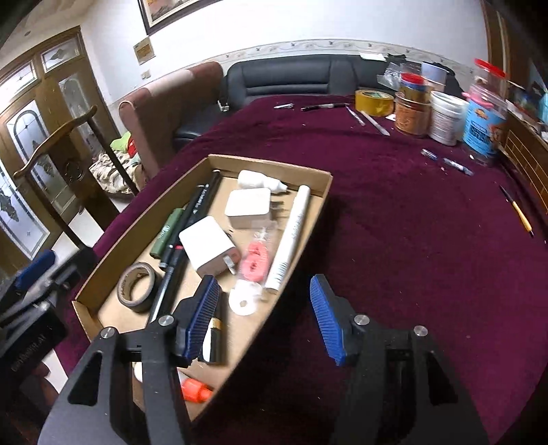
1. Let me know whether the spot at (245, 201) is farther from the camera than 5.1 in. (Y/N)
Y
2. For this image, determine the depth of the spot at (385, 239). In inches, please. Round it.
8
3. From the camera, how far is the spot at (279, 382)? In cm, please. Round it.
13
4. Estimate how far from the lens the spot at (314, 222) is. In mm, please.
192
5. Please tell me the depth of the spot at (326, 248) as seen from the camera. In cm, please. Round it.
21
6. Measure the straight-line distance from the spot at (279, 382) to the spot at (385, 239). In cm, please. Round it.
18
